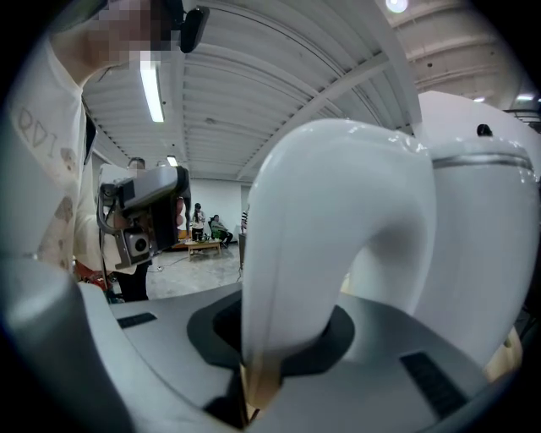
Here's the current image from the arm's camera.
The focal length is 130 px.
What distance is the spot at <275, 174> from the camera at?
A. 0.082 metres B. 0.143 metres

A

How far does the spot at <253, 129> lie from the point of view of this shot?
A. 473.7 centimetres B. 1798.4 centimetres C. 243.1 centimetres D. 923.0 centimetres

C

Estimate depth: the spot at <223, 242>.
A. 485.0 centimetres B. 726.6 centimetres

A

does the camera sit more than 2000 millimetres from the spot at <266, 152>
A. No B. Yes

B

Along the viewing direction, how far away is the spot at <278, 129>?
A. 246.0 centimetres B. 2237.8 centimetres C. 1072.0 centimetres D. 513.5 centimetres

A

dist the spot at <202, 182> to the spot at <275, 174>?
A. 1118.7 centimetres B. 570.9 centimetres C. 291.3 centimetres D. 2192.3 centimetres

B

